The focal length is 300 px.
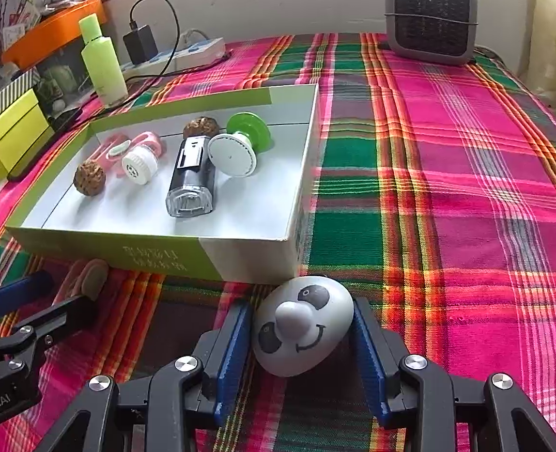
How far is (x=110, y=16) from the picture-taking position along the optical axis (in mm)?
511

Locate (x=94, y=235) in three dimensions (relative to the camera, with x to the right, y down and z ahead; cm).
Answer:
(-9.8, 0.4, 13.7)

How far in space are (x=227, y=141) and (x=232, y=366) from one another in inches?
5.21

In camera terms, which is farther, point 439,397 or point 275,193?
point 275,193

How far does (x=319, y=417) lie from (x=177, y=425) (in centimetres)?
6.6

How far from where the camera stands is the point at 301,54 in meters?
0.370

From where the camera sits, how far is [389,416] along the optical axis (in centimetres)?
6.1

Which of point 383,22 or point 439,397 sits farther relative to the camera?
point 383,22

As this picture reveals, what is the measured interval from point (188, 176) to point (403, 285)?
0.443 ft

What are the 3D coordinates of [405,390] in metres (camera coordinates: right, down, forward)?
(0.035, 0.046, 0.068)

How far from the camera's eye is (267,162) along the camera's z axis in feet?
0.668

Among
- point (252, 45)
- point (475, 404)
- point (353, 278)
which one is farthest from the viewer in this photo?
point (252, 45)

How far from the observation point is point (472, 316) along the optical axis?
0.359 ft

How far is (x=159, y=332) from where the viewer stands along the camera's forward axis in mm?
135

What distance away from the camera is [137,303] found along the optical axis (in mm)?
148

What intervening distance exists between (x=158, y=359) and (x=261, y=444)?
64 mm

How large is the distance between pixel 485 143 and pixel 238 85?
0.829 feet

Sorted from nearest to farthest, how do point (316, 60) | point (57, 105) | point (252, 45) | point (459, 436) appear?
point (459, 436), point (316, 60), point (252, 45), point (57, 105)

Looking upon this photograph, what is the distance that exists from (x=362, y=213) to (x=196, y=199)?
96 millimetres

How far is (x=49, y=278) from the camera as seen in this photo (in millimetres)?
166

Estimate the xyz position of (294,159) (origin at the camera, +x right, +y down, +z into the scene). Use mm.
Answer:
(11, -45, 200)

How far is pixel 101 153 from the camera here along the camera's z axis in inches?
9.30

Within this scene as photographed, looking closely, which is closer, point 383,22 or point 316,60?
point 316,60
